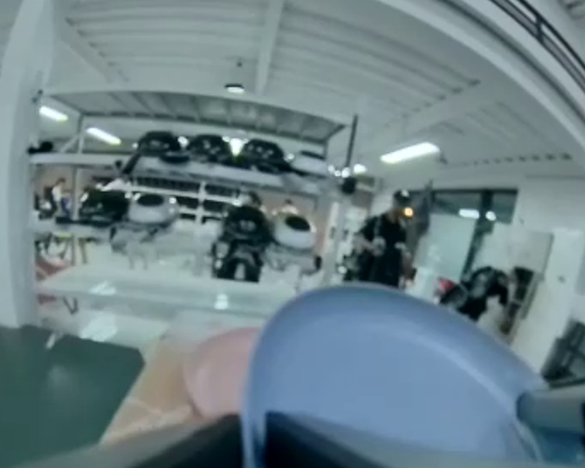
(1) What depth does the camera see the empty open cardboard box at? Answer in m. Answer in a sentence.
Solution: There isn't an empty open cardboard box in this view.
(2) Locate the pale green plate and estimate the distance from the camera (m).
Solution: There isn't a pale green plate in this view.
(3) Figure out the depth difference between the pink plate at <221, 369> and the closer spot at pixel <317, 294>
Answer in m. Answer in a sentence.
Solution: The gap is 0.12 meters.
